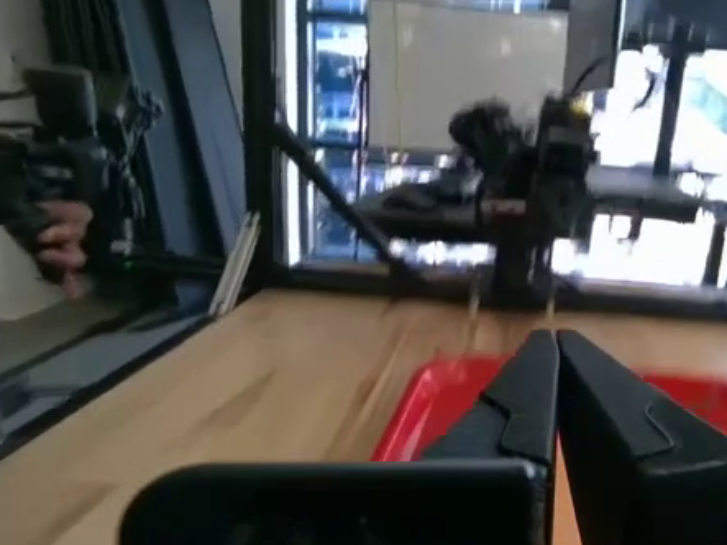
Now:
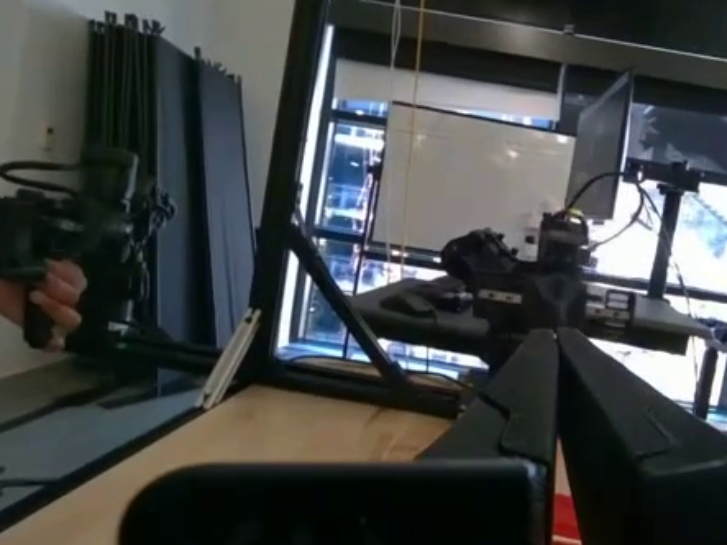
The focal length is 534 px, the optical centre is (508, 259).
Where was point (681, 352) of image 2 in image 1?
[691, 220]
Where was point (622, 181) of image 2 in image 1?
[621, 50]
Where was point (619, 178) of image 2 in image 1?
[618, 47]
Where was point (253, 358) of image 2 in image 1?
[259, 263]
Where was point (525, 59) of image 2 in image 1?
out of view
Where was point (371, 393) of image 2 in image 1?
[382, 287]
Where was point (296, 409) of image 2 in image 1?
[309, 309]
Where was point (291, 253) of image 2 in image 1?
[284, 155]
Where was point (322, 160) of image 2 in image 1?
[305, 65]
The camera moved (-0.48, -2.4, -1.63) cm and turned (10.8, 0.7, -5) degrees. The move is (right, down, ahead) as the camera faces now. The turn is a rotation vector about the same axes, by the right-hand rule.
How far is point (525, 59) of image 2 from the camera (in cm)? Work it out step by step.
Same point in image 1: out of view, so can't triangulate
Estimated depth ≈ 361.5 cm
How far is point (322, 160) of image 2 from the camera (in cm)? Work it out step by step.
Same point in image 1: (305, 65)
Lens distortion: small
With the camera's turn undone = (305, 65) rotated by (-10.8, -0.7, 5) degrees = (321, 156)
Disparity in y = 156 − 160 = -4 px, too small to triangulate
Estimated depth ≈ 357.7 cm
